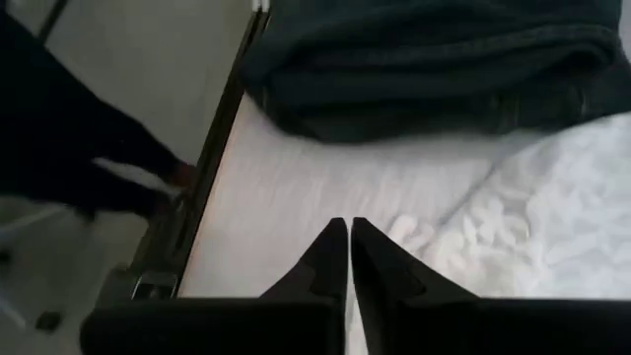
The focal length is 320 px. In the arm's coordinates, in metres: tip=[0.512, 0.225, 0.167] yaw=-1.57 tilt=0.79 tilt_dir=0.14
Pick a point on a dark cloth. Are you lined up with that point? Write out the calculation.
Dark cloth: at (367, 69)
Where the gripper would land, going straight down: (357, 280)
Offset right in the picture ≈ 0.016 m
Offset up in the picture ≈ 0.156 m
Picture right, in the arm's axes = (cos(yaw), sin(yaw)) = (cos(-1.57), sin(-1.57)) = (0.001, -1.000)
Picture up, in the arm's axes = (-sin(yaw), cos(yaw)) = (1.000, 0.001)
Move = offset right * picture right + offset up * picture up = 0.016 * (0.001, -1.000) + 0.156 * (1.000, 0.001) = (0.156, -0.016) m
Goal = tip + move = (0.512, 0.225) + (0.156, -0.016) = (0.668, 0.209) m
Length of the move = sqrt(0.156^2 + (-0.016)^2) = 0.157 m
Lined up (within 0.02 m)? 0.157 >= 0.02, so no
